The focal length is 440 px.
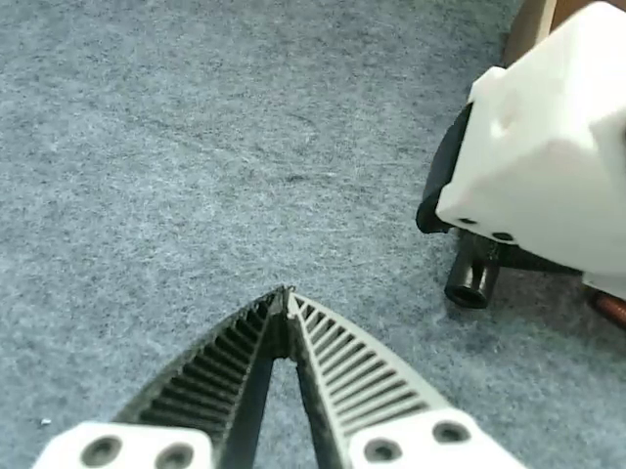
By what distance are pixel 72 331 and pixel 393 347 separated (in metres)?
0.124

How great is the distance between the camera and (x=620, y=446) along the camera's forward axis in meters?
0.165

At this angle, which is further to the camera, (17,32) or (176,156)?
(17,32)

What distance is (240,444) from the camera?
0.086 meters

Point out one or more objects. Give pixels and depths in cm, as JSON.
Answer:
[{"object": "black sleeve", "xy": [474, 278], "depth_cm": 17.5}]

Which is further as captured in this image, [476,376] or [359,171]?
[359,171]

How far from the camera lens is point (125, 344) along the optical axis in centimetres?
16.8

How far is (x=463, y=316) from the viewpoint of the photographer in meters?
0.183

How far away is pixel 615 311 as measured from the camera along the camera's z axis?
7.24 inches

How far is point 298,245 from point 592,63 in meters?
0.132

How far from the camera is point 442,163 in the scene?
0.400 ft

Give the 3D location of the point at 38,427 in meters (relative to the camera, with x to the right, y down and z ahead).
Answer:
(-0.095, 0.067, 0.153)

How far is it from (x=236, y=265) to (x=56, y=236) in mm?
77

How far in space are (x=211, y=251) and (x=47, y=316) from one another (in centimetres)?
6.6

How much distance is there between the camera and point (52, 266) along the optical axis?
0.593ft

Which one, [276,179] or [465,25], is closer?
[276,179]

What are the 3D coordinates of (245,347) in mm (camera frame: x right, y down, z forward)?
(-16, 27, 104)

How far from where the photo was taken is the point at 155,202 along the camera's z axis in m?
0.197
